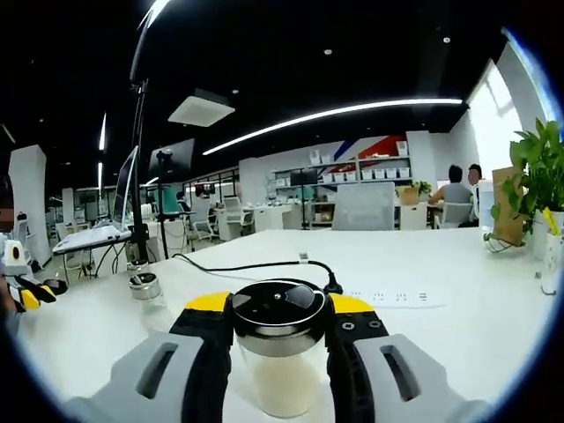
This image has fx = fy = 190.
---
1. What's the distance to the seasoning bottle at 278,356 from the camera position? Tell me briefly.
Looks like 76 millimetres.
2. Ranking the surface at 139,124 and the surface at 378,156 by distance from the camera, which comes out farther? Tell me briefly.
The surface at 378,156, I'd say.
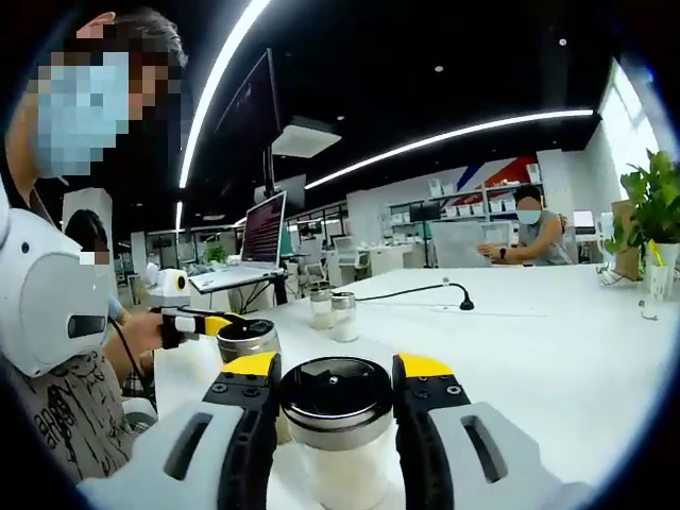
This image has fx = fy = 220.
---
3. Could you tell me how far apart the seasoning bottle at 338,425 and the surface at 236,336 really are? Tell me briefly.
Close to 133 millimetres.
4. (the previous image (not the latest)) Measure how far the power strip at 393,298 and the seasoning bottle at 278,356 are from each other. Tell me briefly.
Roughly 272 millimetres.
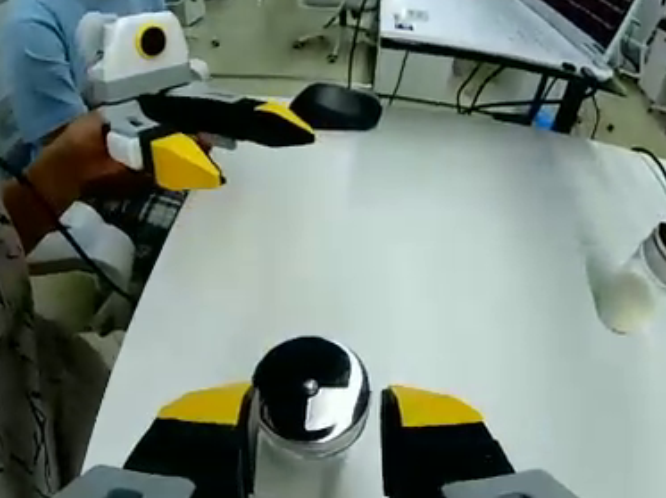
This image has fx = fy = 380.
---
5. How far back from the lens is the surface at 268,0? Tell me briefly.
Roughly 3306 millimetres from the viewpoint.
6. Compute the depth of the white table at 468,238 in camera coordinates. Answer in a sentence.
The camera is 313 millimetres from the white table at 468,238.
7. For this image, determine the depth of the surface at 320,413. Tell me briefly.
127 millimetres from the camera.
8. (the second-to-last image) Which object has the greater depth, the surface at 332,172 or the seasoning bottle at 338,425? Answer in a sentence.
I think the surface at 332,172.
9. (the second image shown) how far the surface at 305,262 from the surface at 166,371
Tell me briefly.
approx 2673 millimetres
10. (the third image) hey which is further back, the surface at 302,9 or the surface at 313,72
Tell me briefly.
Farther: the surface at 302,9
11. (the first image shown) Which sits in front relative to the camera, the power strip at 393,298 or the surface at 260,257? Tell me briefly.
The power strip at 393,298, by the look of it.
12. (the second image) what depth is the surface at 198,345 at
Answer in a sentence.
That's 407 millimetres.
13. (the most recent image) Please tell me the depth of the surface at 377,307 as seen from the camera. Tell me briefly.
Approximately 267 millimetres.
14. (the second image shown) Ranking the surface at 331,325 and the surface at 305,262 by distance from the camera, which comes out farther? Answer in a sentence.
My answer is the surface at 305,262.
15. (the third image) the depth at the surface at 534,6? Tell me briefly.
425 millimetres or so.
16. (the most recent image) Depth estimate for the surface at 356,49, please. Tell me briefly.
Maybe 2412 millimetres.
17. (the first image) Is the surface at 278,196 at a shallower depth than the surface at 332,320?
no
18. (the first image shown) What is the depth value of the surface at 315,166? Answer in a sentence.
It's about 5002 millimetres away.
